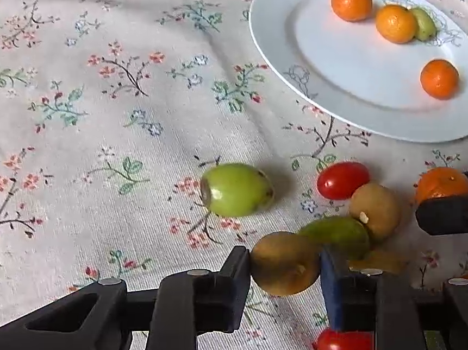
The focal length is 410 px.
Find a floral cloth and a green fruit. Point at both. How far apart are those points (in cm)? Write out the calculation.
Floral cloth: pixel (50, 117), depth: about 21.8 cm
Green fruit: pixel (231, 188), depth: about 19.2 cm
Gap in the image plane: about 12.6 cm
Depth gap = 21.8 - 19.2 = 2.6 cm
Straight-line distance = sqrt(gap in the image plane^2 + depth gap^2) = sqrt(12.6^2 + 2.6^2) = 12.9 cm
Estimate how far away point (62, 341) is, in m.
0.06
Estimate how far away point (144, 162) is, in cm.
21.3
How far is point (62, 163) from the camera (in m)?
0.20
